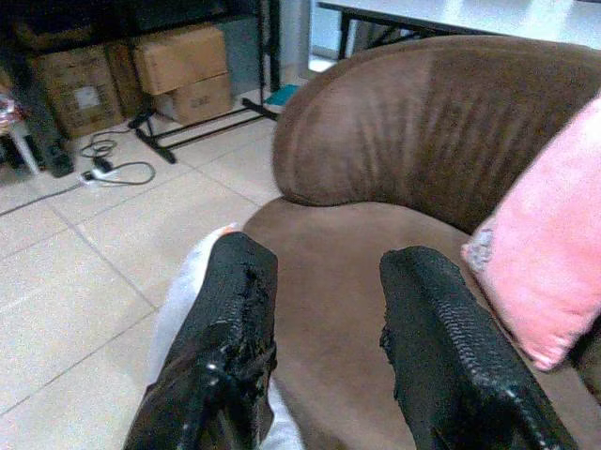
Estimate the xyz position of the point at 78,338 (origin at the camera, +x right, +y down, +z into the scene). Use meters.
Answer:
(-0.620, 0.321, 1.045)

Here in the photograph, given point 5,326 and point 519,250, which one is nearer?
point 519,250

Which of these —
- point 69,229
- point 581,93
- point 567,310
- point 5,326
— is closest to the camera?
point 567,310

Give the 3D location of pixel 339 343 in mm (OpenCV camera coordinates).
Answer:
(56, 191, 600)

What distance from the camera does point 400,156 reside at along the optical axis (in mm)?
854

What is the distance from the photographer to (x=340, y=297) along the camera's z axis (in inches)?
26.11

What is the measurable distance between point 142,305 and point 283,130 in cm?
69.2

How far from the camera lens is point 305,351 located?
59.9cm

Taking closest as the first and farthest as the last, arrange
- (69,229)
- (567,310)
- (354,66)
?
(567,310)
(354,66)
(69,229)

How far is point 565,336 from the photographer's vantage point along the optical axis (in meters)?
0.551

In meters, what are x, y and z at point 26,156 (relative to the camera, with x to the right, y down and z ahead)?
(-1.155, -0.276, 1.581)

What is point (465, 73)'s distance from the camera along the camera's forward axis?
30.60 inches

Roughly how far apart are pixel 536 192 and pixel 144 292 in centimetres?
106.2

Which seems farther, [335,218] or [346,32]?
[346,32]

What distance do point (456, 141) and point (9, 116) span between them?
1.578 meters

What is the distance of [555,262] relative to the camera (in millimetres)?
540

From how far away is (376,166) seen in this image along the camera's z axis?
870mm

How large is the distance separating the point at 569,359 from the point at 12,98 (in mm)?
1870

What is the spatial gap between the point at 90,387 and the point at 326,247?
2.299 feet

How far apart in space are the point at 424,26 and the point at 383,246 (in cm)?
57.2

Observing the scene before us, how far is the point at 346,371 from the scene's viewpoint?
22.42 inches

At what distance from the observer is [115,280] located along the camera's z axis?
1204 mm

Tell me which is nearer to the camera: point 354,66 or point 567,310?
point 567,310
